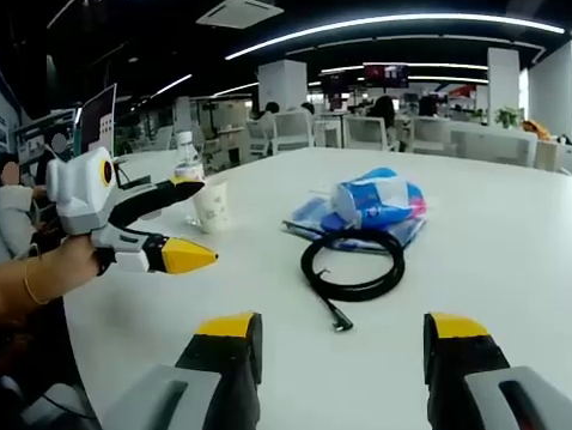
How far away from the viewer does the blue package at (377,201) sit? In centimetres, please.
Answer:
About 36.8 centimetres from the camera.
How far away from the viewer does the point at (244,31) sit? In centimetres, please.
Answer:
About 380.9 centimetres from the camera.
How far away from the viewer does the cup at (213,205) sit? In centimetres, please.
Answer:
About 42.4 centimetres from the camera.
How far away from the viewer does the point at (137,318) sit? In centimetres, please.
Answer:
About 25.5 centimetres from the camera.
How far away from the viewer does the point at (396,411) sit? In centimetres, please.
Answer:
About 13.0 centimetres from the camera.
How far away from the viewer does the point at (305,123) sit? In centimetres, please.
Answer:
About 324.2 centimetres from the camera.
